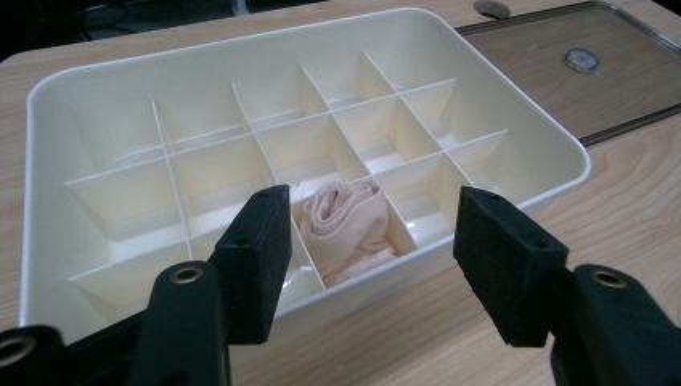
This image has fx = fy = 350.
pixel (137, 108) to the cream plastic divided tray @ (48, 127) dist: 5.6 cm
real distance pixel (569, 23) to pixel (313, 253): 47.5 cm
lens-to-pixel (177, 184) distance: 21.6 cm
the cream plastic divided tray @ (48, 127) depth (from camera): 20.8 cm
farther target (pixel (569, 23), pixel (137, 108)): Pixel (569, 23)
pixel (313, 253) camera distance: 19.2 cm
